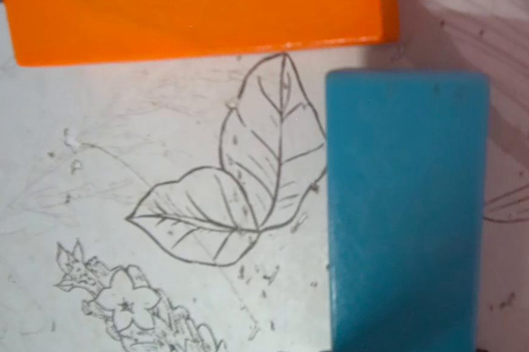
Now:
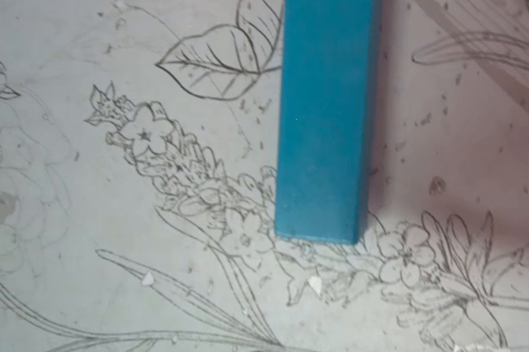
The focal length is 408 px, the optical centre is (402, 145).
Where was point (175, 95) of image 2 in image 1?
[155, 257]
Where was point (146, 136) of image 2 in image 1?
[127, 306]
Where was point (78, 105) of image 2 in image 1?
[44, 267]
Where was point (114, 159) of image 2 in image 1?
[95, 332]
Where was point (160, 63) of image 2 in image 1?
[131, 217]
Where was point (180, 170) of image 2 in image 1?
[174, 350]
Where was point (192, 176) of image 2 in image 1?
out of view
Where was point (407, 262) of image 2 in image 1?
out of view
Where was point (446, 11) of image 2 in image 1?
out of view
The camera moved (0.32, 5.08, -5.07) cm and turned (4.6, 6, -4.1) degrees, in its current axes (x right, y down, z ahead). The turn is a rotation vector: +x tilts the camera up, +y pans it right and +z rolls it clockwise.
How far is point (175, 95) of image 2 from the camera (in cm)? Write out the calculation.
Same point in image 1: (155, 257)
Lens distortion: small, but non-square pixels can throw off triangulation
Depth by eye ≈ 15.5 cm
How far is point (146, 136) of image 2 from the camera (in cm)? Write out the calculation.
Same point in image 1: (127, 306)
Lens distortion: small, but non-square pixels can throw off triangulation
Depth by eye ≈ 15.8 cm
